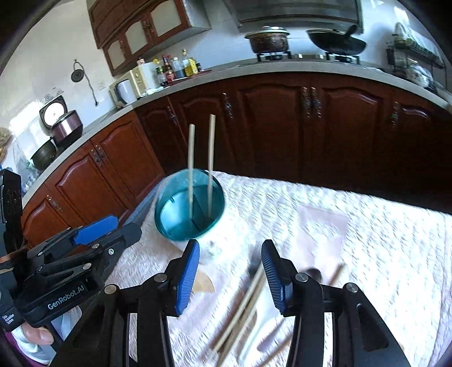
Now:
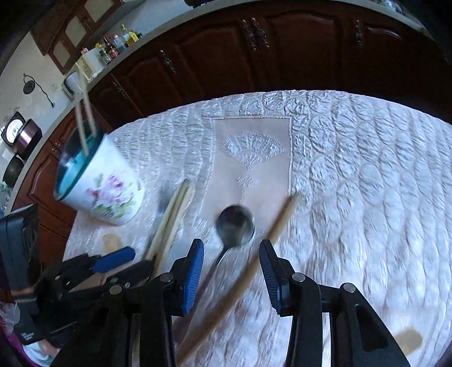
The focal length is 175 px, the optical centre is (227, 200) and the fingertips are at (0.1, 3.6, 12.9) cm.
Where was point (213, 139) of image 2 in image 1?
[297, 219]
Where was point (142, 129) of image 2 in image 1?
[232, 187]
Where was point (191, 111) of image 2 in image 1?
[283, 191]
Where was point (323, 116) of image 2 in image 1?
[366, 218]
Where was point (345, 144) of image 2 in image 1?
[373, 236]
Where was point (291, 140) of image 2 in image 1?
[346, 231]
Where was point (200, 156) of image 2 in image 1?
[286, 228]
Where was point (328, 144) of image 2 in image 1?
[365, 236]
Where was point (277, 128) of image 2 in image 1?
[339, 222]
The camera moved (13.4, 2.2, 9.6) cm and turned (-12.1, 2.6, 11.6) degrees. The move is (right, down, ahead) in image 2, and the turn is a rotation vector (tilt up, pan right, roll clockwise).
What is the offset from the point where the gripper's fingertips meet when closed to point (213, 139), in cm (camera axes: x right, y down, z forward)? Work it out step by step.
Same point in image 1: (297, 219)
Lens distortion: too large to triangulate
Estimated depth ≈ 21.7 cm
Right of the camera ≈ -1.8 cm
Down from the camera ≈ -7.9 cm
From the fingertips = (right, down, depth) - fingertips = (-1.8, -7.9, 21.7) - (0.1, 3.6, 12.9) = (-1.9, -11.5, 8.8) cm
Between the fingers? no
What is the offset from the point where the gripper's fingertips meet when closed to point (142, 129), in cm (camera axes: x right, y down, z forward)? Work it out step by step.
Same point in image 1: (232, 187)
Lens distortion: too large to triangulate
Estimated depth ≈ 27.2 cm
Right of the camera ≈ -15.5 cm
Down from the camera ≈ -13.0 cm
From the fingertips = (right, down, depth) - fingertips = (-15.5, -13.0, 27.2) - (0.1, 3.6, 12.9) = (-15.6, -16.6, 14.3) cm
Between the fingers? no
